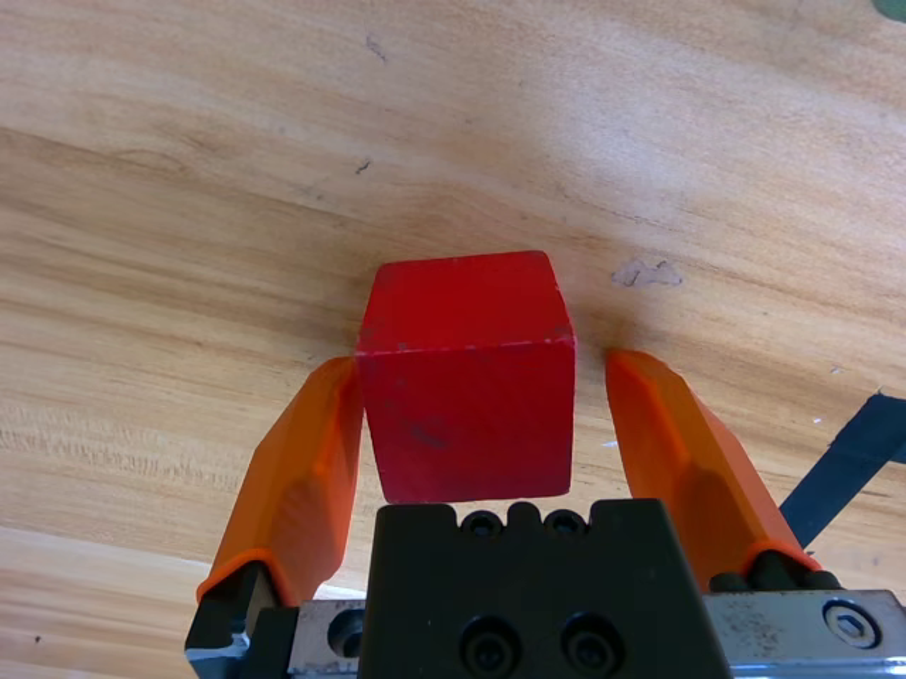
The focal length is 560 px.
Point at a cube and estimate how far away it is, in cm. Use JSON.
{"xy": [467, 375], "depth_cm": 10.0}
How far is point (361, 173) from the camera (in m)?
0.123
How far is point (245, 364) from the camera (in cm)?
15.1
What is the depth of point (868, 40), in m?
0.107
